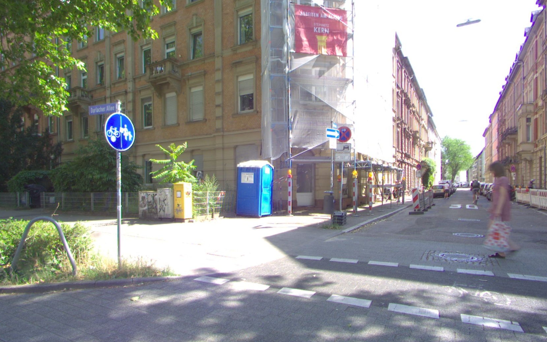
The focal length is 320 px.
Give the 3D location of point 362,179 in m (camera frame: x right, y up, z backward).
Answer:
(6.11, -0.59, -22.69)

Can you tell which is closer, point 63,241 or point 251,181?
point 63,241

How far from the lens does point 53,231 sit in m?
5.47

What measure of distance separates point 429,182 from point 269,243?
5737 cm

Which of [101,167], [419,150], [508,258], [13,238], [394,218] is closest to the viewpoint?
[13,238]

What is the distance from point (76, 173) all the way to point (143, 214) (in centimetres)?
496

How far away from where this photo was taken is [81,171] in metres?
14.8

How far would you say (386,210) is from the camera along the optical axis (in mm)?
19120

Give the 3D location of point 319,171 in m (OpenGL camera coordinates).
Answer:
(2.46, -0.02, -17.40)

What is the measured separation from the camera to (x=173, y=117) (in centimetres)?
2091

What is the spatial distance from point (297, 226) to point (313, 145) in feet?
23.9

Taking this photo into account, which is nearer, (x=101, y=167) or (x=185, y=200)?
(x=185, y=200)

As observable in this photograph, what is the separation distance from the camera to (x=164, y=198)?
37.7 feet

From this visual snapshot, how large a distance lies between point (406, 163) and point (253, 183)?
31.4 m

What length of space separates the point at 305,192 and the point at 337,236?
8119 mm

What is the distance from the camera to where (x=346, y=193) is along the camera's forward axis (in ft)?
65.3

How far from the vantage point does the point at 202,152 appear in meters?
19.6

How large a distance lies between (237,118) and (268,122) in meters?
3.64

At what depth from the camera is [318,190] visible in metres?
17.3

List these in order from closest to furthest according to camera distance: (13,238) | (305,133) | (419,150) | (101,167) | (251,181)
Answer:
(13,238) < (251,181) < (101,167) < (305,133) < (419,150)

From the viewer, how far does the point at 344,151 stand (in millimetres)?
12145

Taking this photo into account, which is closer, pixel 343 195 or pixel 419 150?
pixel 343 195

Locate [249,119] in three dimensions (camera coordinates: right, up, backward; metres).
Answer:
(-1.31, 2.68, -17.59)
